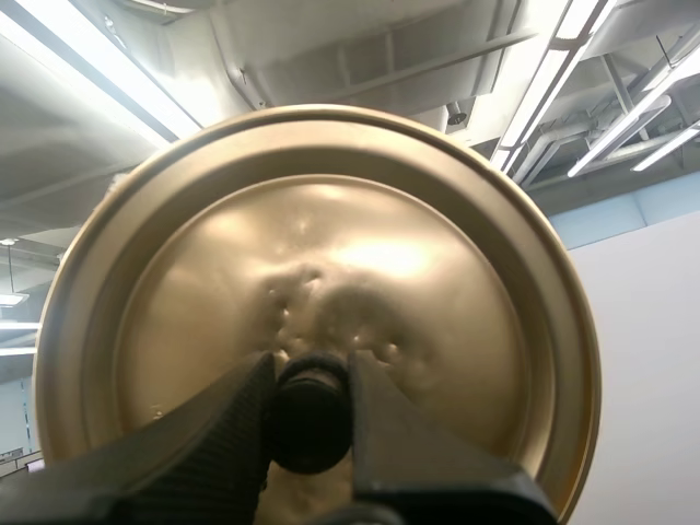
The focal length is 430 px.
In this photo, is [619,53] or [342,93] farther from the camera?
[619,53]

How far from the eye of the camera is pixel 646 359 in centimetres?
50.1

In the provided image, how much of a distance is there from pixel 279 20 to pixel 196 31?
0.318 meters

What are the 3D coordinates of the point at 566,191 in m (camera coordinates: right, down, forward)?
(2.047, -0.682, 4.164)

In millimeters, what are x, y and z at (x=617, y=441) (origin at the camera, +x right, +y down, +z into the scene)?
(307, 213, 498)

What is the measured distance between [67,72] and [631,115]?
10.542ft

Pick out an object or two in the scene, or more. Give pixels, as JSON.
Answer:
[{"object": "gold lid", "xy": [329, 242]}]

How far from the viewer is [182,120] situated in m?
1.837

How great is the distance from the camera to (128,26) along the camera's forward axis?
62.29 inches

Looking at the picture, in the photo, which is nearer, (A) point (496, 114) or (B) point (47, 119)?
(B) point (47, 119)

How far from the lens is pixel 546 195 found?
417.4 centimetres

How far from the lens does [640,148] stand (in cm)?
371.0

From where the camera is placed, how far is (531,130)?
2518mm

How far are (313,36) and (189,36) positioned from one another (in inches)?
18.36

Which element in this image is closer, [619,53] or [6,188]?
[6,188]

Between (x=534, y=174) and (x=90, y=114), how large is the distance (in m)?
3.499

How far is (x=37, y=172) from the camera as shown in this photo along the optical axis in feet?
6.818

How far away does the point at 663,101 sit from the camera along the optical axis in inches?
120.20
